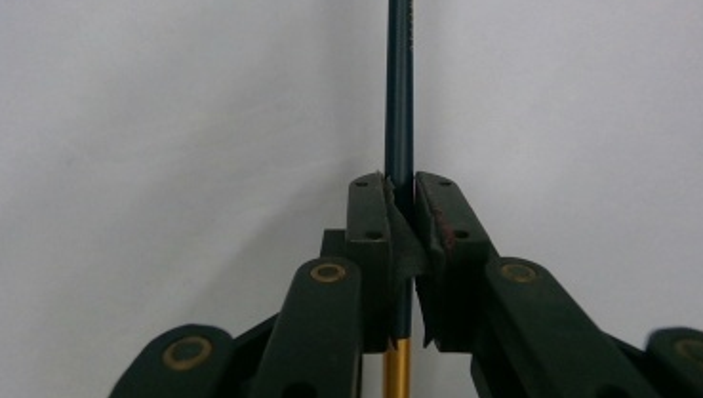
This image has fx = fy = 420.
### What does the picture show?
A black two-jawed gripper holds a slim dark blue stick with a gold-coloured section against a plain pale background.

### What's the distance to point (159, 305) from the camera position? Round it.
13 cm

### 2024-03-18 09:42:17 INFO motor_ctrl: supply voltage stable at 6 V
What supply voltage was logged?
The logged supply voltage was 6 V.

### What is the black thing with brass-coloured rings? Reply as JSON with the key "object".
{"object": "robot gripper"}

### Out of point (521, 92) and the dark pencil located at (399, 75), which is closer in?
the dark pencil located at (399, 75)

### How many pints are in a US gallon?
8 pints

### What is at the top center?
It is a thin, dark blue rod, like the handle of a paintbrush or a pencil.

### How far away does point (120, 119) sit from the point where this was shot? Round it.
12 cm

